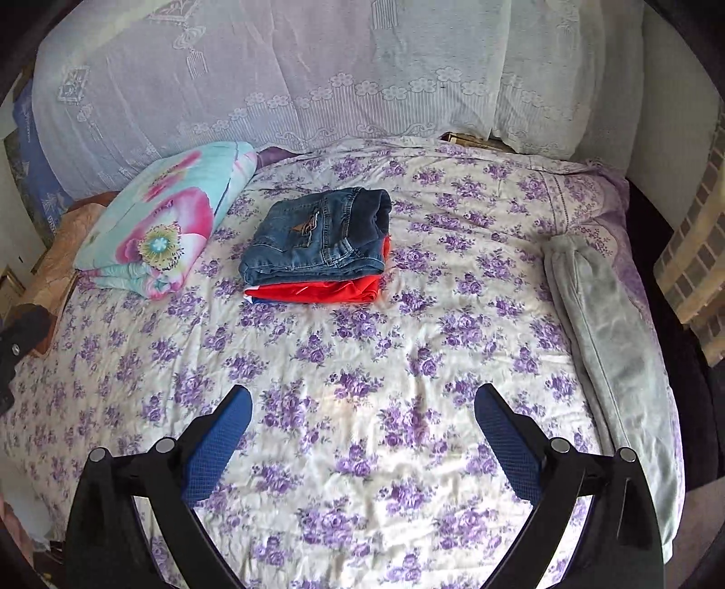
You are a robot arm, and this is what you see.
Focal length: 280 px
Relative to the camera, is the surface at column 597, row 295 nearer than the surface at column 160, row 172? Yep
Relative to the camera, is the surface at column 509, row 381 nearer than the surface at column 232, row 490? Nope
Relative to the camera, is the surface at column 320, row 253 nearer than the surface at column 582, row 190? Yep
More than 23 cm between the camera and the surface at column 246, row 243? Yep
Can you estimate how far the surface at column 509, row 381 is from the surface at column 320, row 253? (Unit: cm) 31.8
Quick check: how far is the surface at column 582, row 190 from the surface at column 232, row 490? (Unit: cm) 84.7
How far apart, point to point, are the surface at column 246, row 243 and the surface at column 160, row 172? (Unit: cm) 36.6
